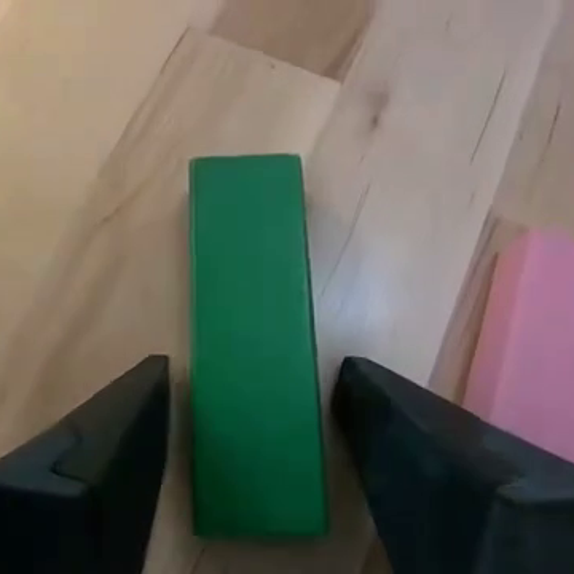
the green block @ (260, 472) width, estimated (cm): 1.9
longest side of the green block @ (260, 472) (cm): 6.2
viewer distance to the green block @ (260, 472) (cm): 7.9
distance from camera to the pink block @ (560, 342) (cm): 8.5
